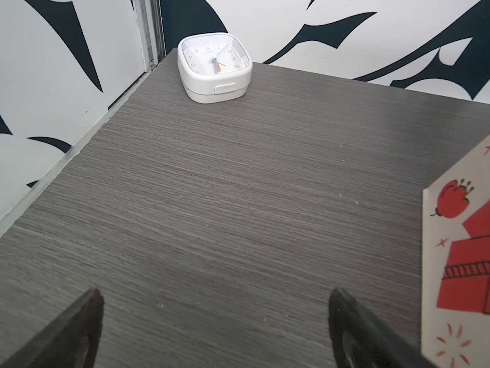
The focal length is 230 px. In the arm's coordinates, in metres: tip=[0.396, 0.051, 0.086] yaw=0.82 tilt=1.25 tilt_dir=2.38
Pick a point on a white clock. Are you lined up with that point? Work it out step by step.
White clock: at (215, 63)
Where the gripper would land if lowered straight down: (207, 345)
Error right in the picture ≈ 0.008 m
Error up in the picture ≈ 0.278 m
Picture right, in the arm's axes = (cos(yaw), sin(yaw)) = (cos(0.82), sin(0.82)) = (0.682, 0.731)
Picture up, in the arm's axes = (-sin(yaw), cos(yaw)) = (-0.731, 0.682)
Move = error right * picture right + error up * picture up = 0.008 * (0.682, 0.731) + 0.278 * (-0.731, 0.682) = (-0.198, 0.195) m
Goal = tip + move = (0.396, 0.051) + (-0.198, 0.195) = (0.198, 0.246) m
Distance to move = sqrt((-0.198)^2 + 0.195^2) = 0.278 m
Lined up (within 0.02 m)? 0.278 >= 0.02, so no
